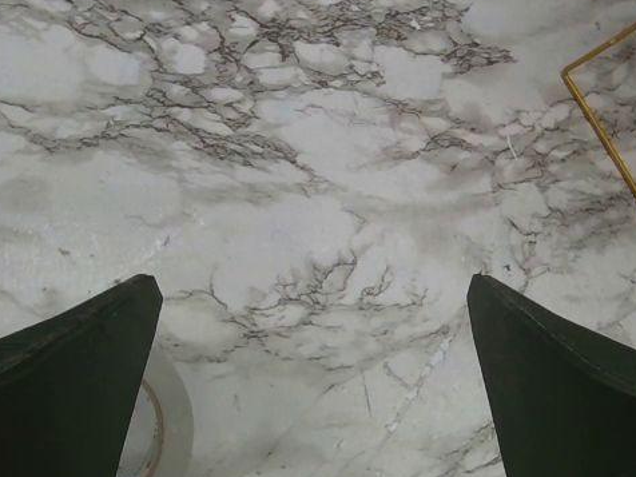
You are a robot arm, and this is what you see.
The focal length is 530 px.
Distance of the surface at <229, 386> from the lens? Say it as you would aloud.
three hundred sixteen millimetres
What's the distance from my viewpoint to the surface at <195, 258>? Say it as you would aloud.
three hundred twenty millimetres
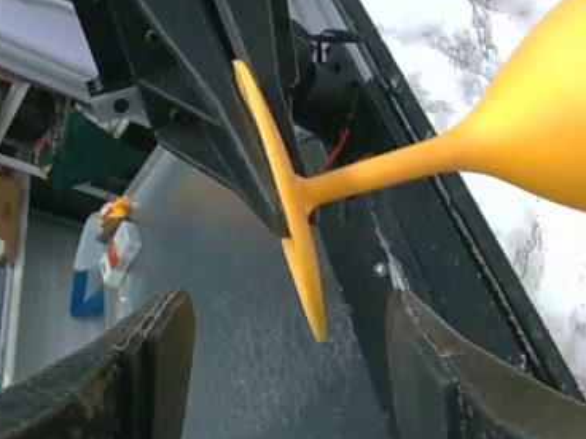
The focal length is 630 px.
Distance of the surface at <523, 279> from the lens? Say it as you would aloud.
four hundred fifteen millimetres
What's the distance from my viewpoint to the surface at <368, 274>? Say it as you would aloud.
five hundred thirty-four millimetres
